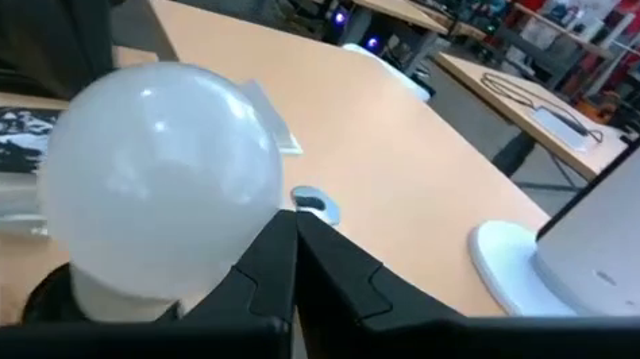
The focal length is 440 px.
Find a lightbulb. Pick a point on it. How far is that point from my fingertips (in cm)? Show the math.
Where the fingertips would meet: at (302, 231), depth ≈ 10.9 cm
Lightbulb: at (160, 174), depth ≈ 11.2 cm
Forward = object depth − fingertip depth = 11.2 − 10.9 = 0.3 cm
Right of the fingertips ≈ -3.6 cm
Down from the fingertips ≈ -1.4 cm
Total distance = √(forward² + right² + down²) = √(0.3² + (-3.6)² + (-1.4)²) = 3.9 cm
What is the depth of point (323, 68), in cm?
107.9
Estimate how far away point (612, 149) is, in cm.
140.9
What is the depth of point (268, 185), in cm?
12.4
